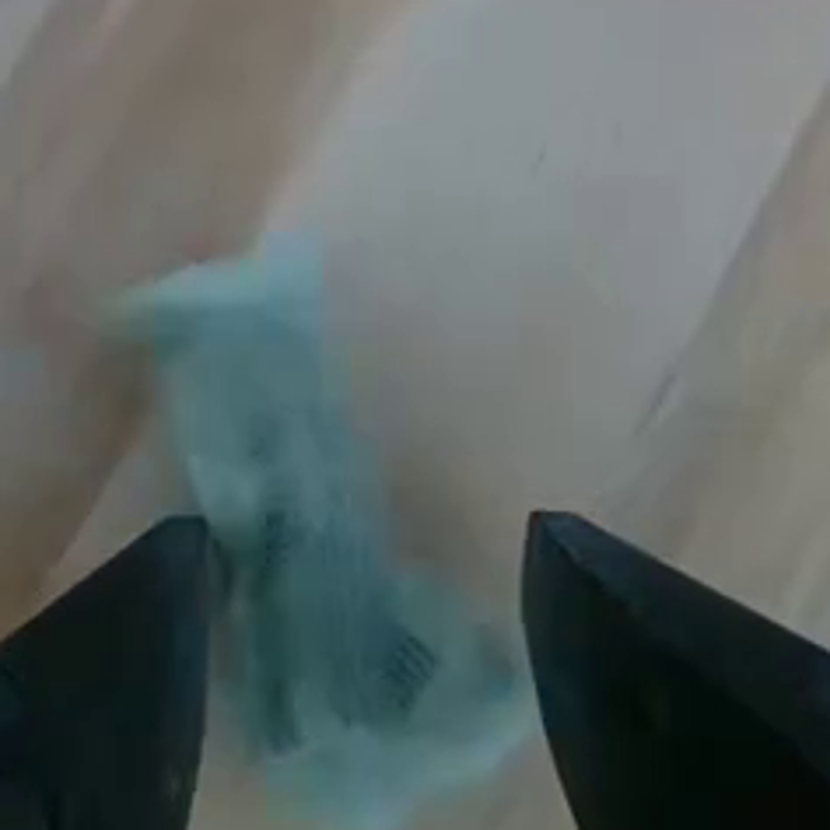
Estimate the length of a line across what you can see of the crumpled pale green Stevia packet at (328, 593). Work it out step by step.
Physical span ≈ 5.9 cm
Opposite edges: (161, 276), (434, 794)
Span in pixels = √((434 - 161)² + (794 - 276)²) = 586 px
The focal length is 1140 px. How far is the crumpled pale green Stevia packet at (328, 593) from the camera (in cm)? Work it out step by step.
Distance = focal length × physical span / span in pixels = 1140 × 5.9 / 586 = 11.5 cm
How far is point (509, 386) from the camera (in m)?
0.115
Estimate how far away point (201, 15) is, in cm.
11.4
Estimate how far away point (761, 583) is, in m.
0.117
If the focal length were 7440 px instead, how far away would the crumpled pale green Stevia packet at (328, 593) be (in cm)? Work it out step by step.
Distance = focal length × physical span / span in pixels = 7440 × 5.9 / 586 = 74.9 cm
